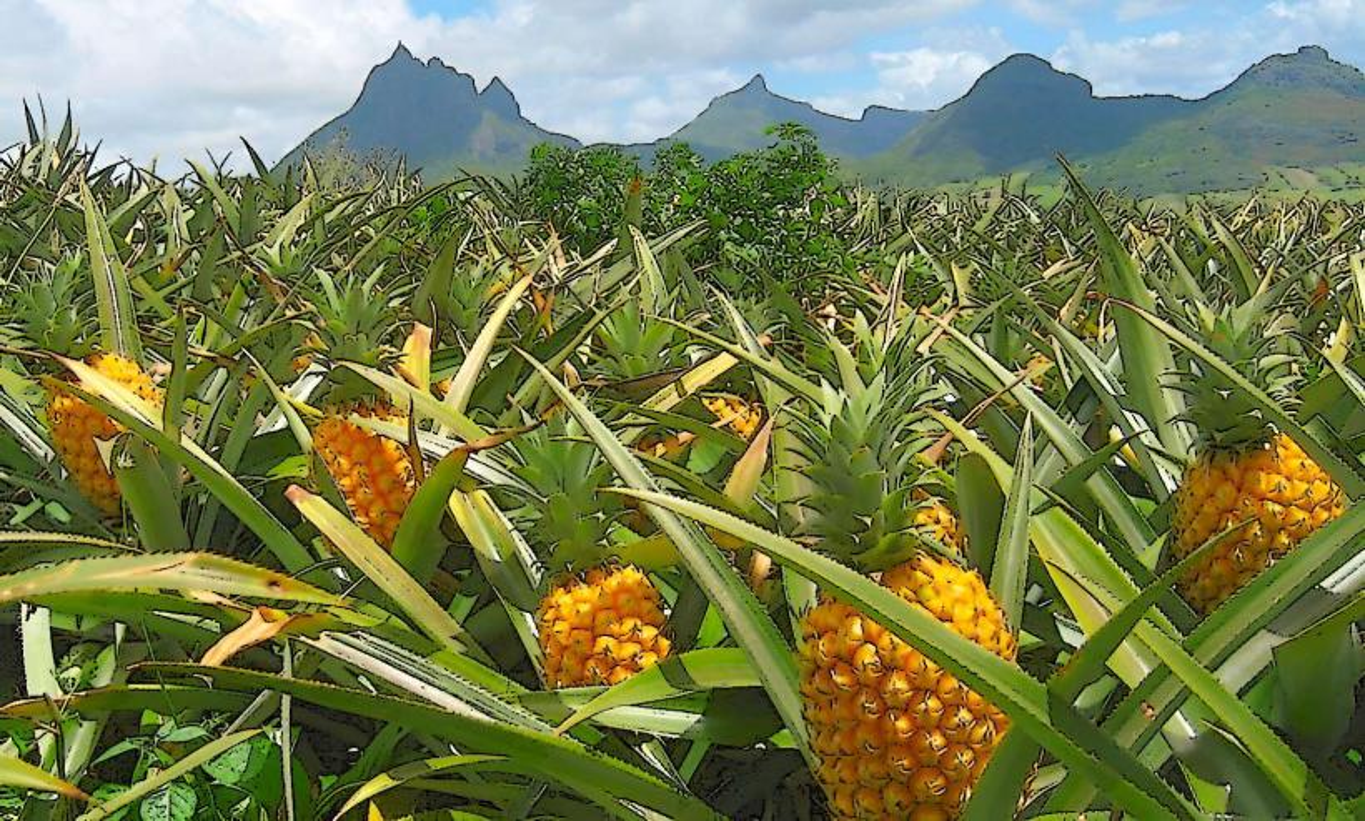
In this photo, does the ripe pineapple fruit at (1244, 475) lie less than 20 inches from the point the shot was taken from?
no

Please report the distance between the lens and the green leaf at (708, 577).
Approximately 116.1 centimeters.

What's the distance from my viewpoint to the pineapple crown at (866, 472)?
That's 115.7 centimeters.

